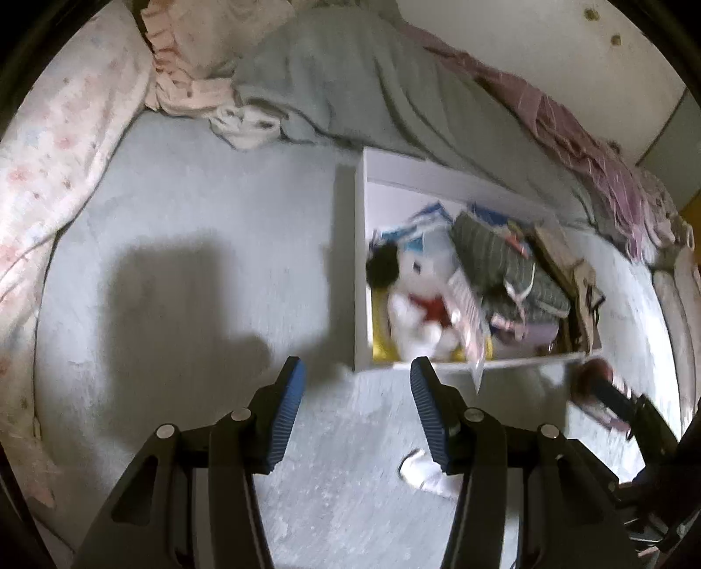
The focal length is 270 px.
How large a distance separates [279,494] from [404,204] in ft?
0.857

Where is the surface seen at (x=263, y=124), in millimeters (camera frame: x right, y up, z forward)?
(-103, 188, 243)

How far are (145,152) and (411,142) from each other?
1.063 feet

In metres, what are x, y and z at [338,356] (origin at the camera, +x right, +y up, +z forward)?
(-0.012, -0.042, 0.173)

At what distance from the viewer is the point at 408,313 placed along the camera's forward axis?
0.143 m

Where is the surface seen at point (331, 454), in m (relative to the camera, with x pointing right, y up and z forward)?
(-0.015, -0.099, 0.142)

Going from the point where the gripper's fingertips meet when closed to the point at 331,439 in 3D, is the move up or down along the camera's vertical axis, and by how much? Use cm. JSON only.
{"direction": "down", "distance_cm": 5.5}

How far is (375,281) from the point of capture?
0.508 ft

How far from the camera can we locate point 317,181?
24.6cm

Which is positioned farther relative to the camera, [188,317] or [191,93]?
[191,93]

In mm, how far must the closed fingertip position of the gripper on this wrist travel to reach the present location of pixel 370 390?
48

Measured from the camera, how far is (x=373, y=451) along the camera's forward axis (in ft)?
0.486

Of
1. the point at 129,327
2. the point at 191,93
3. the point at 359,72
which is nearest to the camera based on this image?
the point at 129,327

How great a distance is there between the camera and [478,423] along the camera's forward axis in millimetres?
70

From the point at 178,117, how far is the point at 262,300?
331 millimetres

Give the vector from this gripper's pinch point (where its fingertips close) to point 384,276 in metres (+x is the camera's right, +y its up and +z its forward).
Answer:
(0.017, 0.044, 0.022)

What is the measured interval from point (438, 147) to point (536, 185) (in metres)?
0.161

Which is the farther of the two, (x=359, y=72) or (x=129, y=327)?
(x=359, y=72)

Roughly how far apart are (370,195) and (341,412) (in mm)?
193

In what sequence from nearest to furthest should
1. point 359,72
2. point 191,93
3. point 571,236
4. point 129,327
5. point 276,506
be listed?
1. point 276,506
2. point 129,327
3. point 359,72
4. point 191,93
5. point 571,236

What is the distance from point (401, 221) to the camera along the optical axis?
0.785 ft

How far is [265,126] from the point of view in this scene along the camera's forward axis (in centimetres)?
24.6

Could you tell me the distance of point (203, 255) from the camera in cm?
18.2

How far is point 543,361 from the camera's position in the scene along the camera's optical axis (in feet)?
0.545

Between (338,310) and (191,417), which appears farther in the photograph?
(338,310)

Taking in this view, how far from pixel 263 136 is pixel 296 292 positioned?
192 mm

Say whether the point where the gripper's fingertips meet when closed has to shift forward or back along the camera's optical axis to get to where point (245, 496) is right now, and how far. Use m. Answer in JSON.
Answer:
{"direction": "back", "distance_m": 0.086}
